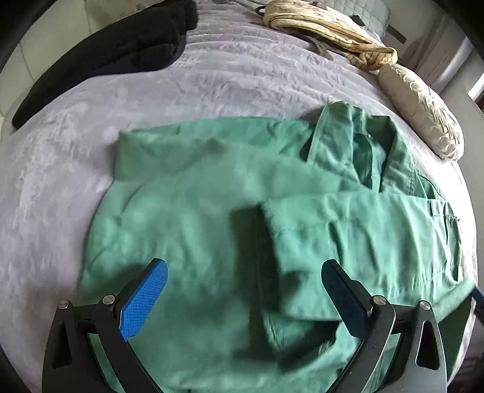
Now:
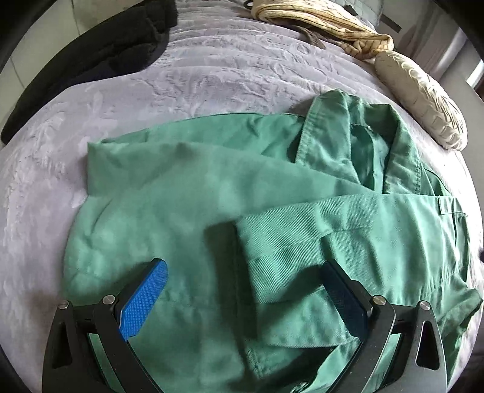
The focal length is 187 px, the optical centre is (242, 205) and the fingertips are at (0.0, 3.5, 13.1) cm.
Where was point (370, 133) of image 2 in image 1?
[370, 141]
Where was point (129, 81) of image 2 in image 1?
[154, 78]
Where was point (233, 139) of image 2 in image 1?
[255, 139]
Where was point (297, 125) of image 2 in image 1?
[309, 130]
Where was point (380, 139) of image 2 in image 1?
[379, 147]
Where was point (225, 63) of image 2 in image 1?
[243, 69]
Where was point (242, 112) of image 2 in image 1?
[261, 117]
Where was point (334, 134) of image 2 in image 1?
[339, 140]
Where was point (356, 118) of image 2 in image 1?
[358, 127]
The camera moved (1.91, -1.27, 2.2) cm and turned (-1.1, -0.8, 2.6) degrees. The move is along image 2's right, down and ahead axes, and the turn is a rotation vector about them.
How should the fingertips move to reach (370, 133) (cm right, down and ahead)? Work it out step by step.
Same point in image 1: (370, 141)
Lens distortion: too large to triangulate
Depth ≈ 16.0 cm
Right of the camera ≈ 14.3 cm
Down from the camera ≈ -8.1 cm
Offset = (right, down, depth) - fingertips = (14.3, -8.1, 16.0) - (0.0, 3.5, 13.1) = (14.3, -11.6, 2.9) cm
Would the fingertips close on that exact spot? no
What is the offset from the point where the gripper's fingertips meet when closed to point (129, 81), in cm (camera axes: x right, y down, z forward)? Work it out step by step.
Same point in image 1: (154, 78)
Lens distortion: too large to triangulate
Depth ≈ 16.1 cm
Right of the camera ≈ -14.0 cm
Down from the camera ≈ -15.4 cm
Offset = (right, down, depth) - fingertips = (-14.0, -15.4, 16.1) - (0.0, 3.5, 13.1) = (-14.0, -18.9, 3.0) cm
Would the fingertips close on that exact spot? no
